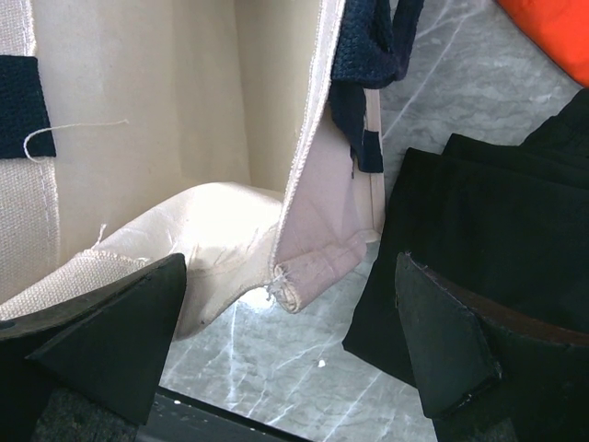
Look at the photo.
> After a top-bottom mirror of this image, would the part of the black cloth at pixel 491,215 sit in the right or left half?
right
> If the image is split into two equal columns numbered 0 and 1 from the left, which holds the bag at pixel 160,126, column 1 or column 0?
column 0
